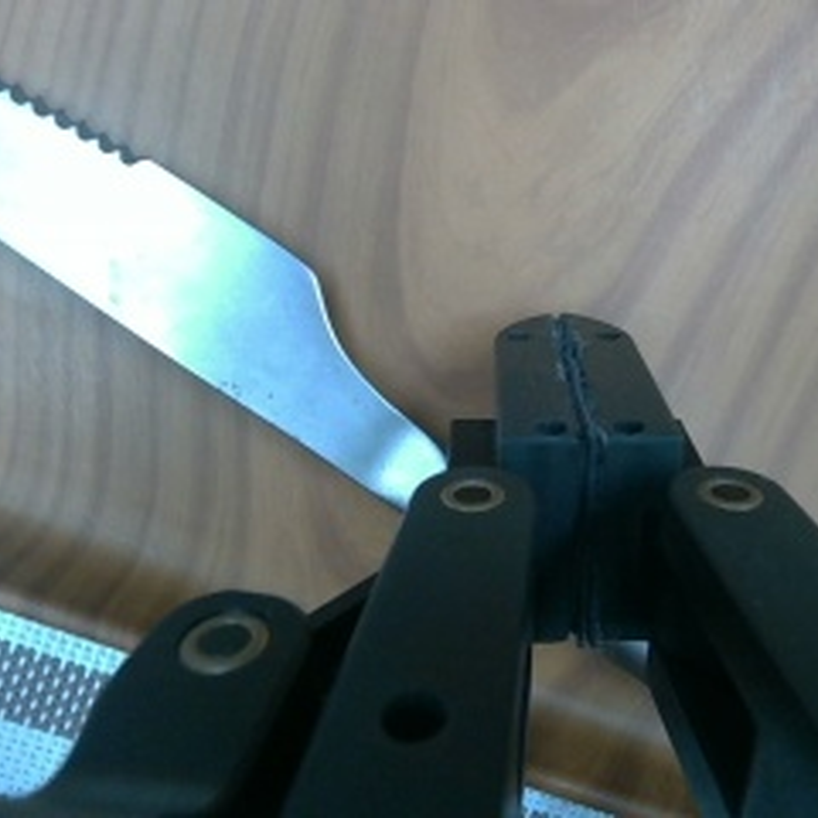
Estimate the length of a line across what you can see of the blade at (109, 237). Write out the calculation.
Actual span ~ 2.0 cm
Edge pixels: (75, 289), (156, 167)
Apparent span = sqrt((156 - 75)**2 + (289 - 167)**2) = 146 px
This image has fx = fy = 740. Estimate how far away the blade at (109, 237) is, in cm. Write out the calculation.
Depth = focal length * actual span / apparent span = 740 * 2.0 / 146 = 10.1 cm
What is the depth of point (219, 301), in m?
0.104
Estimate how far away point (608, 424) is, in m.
0.080
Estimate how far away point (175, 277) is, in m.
0.103
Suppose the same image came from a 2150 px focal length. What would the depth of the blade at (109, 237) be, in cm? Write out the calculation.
Depth = focal length * actual span / apparent span = 2150 * 2.0 / 146 = 29.5 cm
